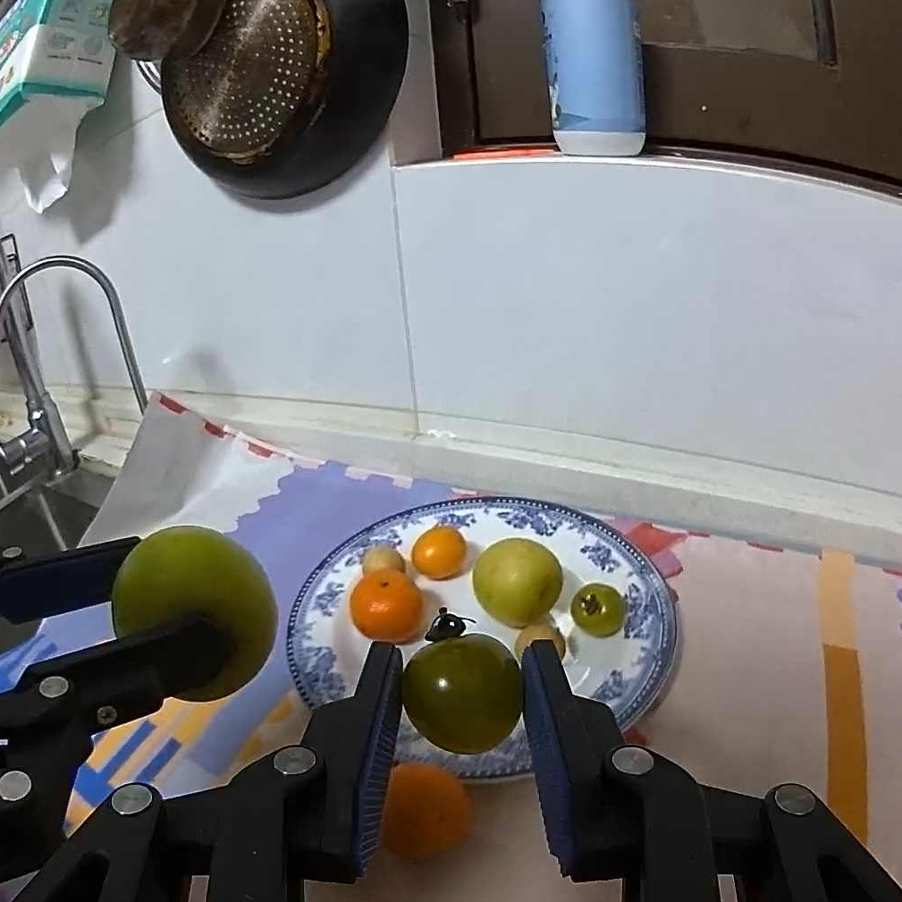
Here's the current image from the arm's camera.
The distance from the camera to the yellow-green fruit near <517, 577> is 287 millimetres.
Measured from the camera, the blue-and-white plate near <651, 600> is 300 millimetres away.
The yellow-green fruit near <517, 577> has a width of 47 millimetres.
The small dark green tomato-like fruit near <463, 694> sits 110 millimetres from the camera.
